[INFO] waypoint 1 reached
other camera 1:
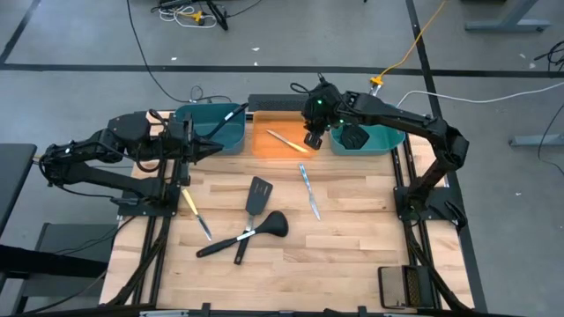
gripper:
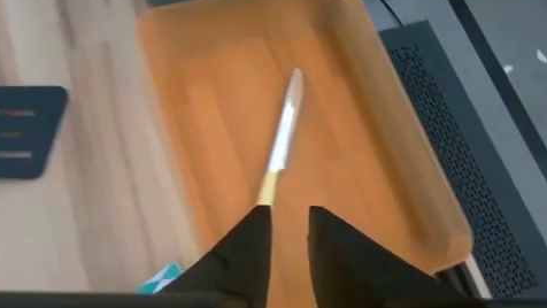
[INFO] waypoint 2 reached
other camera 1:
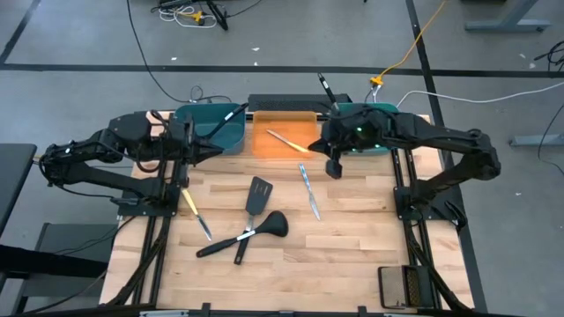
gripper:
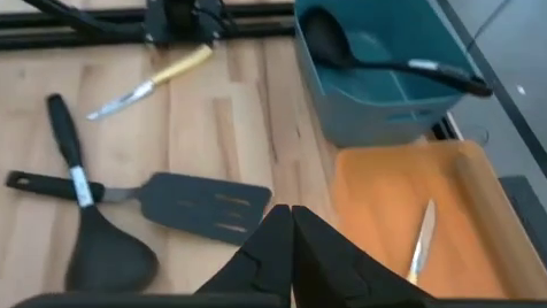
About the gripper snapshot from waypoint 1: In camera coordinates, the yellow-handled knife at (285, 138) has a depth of 33.7 centimetres.
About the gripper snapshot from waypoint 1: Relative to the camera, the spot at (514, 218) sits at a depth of 53.7 centimetres.
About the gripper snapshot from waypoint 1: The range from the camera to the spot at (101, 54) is 33.7 centimetres.
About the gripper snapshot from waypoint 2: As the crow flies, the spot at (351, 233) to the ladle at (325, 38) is 31.6 centimetres.
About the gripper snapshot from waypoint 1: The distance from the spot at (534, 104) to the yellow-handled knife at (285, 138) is 149.0 centimetres.
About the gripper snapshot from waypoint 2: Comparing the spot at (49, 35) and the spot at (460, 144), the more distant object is the spot at (49, 35).
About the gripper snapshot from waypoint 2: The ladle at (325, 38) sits 60.1 centimetres from the camera.
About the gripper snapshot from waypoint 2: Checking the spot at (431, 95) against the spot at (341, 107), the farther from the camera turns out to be the spot at (431, 95).
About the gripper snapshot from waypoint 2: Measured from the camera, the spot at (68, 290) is 36.9 centimetres away.
